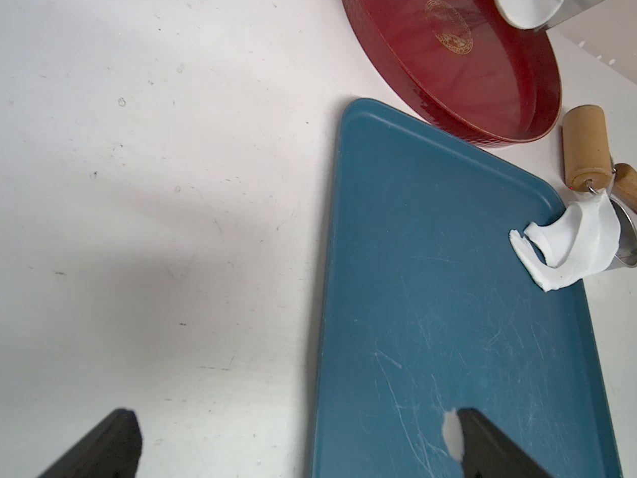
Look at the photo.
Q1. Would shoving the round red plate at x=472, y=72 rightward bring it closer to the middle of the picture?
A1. no

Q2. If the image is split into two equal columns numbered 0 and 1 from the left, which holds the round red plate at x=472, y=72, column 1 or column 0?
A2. column 1

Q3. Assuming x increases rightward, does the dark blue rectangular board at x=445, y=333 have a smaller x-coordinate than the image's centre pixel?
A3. no

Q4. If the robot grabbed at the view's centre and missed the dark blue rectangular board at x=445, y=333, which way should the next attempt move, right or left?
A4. right

